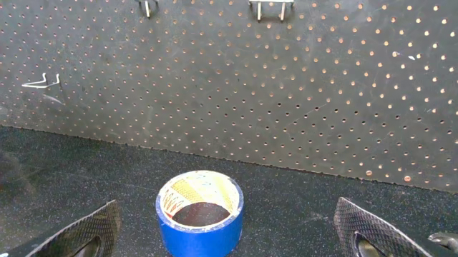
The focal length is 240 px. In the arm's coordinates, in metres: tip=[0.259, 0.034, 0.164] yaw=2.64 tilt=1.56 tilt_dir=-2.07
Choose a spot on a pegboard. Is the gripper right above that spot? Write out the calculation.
Pegboard: pixel (315, 92)
Where the gripper would land: below the picture
Gap right in the picture ≈ 0.113 m
Gap up in the picture ≈ 0.230 m
Picture right, in the arm's axes = (cos(yaw), sin(yaw)) = (cos(2.64), sin(2.64)) = (-0.877, 0.481)
Picture up, in the arm's axes = (-sin(yaw), cos(yaw)) = (-0.481, -0.877)
Move = gap right × picture right + gap up × picture up = 0.113 × (-0.877, 0.481) + 0.230 × (-0.481, -0.877) = (-0.210, -0.147) m
Target = tip + move = (0.259, 0.034) + (-0.210, -0.147) = (0.049, -0.113) m
Distance to move = √((-0.210)² + (-0.147)²) = 0.256 m
Lined up (within 0.02 m)? 0.256 ≥ 0.02, so no
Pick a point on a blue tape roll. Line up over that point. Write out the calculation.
Blue tape roll: pixel (189, 241)
Where the gripper would land: below the picture
Gap right in the picture ≈ -0.034 m
Gap up in the picture ≈ 0.068 m
Picture right, in the arm's axes = (cos(yaw), sin(yaw)) = (cos(2.64), sin(2.64)) = (-0.877, 0.481)
Picture up, in the arm's axes = (-sin(yaw), cos(yaw)) = (-0.481, -0.877)
Move = gap right × picture right + gap up × picture up = -0.034 × (-0.877, 0.481) + 0.068 × (-0.481, -0.877) = (-0.003, -0.076) m
Target = tip + move = (0.259, 0.034) + (-0.003, -0.076) = (0.256, -0.042) m
Distance to move = √((-0.003)² + (-0.076)²) = 0.076 m
Lined up before the move (within 0.02 m)? 0.076 ≥ 0.02, so no
